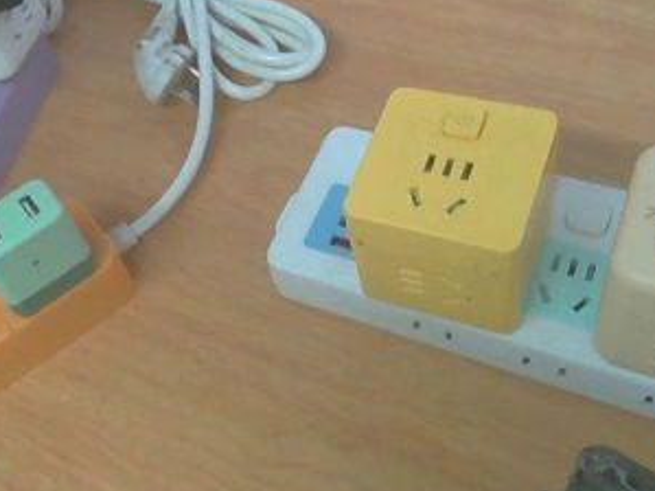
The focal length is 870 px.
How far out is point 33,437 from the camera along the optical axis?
0.36 metres

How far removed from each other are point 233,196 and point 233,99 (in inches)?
2.48

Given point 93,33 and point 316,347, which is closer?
point 316,347

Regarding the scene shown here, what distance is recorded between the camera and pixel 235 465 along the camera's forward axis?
1.121 feet

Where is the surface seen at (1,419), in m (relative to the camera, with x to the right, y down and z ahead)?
(-0.141, 0.076, 0.362)

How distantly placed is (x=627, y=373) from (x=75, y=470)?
21.1 centimetres

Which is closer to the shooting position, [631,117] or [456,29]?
[631,117]

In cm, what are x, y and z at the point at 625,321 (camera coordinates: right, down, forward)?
(9.2, 2.3, 28.9)

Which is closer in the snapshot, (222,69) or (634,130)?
(634,130)

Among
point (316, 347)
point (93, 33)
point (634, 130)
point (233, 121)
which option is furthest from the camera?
point (93, 33)

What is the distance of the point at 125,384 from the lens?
14.39 inches

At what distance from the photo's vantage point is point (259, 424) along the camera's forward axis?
1.147ft

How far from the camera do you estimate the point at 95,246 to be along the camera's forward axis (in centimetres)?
37.3

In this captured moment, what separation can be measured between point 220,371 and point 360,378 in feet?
0.19

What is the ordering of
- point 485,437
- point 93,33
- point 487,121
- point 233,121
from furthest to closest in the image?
point 93,33
point 233,121
point 485,437
point 487,121

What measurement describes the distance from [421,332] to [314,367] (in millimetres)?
46

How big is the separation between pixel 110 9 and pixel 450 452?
12.87 inches

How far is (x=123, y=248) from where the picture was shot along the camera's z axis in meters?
0.40

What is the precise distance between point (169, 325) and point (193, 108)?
0.422ft

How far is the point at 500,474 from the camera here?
0.33 metres

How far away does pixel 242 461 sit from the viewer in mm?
342

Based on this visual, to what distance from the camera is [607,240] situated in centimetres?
34.2

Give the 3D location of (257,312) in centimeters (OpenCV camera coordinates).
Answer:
(-3.1, 2.9, 37.8)
